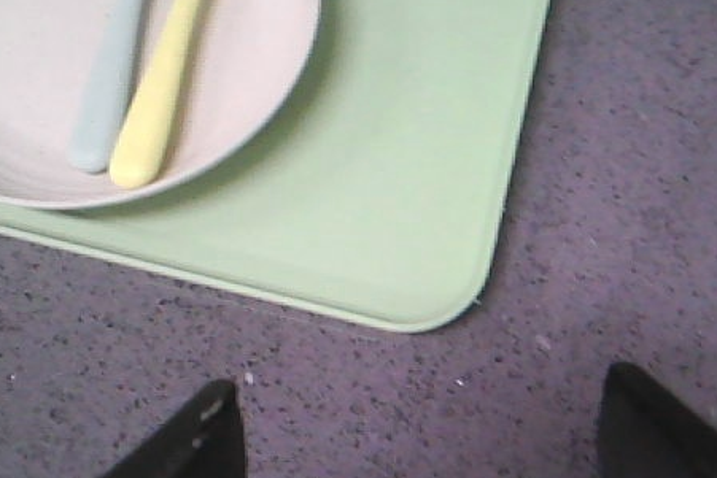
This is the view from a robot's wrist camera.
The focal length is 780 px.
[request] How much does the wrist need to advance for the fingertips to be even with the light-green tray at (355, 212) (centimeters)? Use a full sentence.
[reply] The gripper's remaining advance to be level with the light-green tray at (355, 212) is 21.6 centimeters.
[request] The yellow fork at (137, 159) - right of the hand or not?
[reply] No
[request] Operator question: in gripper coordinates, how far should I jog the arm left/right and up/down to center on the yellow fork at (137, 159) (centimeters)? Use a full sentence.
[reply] In the gripper's own frame, pointing the fingers straight at the yellow fork at (137, 159) calls for a shift of 12.1 centimeters to the left and 2.2 centimeters down.
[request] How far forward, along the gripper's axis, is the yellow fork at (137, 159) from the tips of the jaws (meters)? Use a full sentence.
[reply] The along-axis distance from the fingertips to the yellow fork at (137, 159) works out to 0.217 meters.
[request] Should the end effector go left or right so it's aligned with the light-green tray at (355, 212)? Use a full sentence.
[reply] With the gripper as reference, the light-green tray at (355, 212) sits to the left.
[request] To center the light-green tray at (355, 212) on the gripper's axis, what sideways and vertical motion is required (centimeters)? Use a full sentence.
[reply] The alignment correction needed for the light-green tray at (355, 212) in the gripper's own frame is 3.1 centimeters to the left and 4.5 centimeters down.
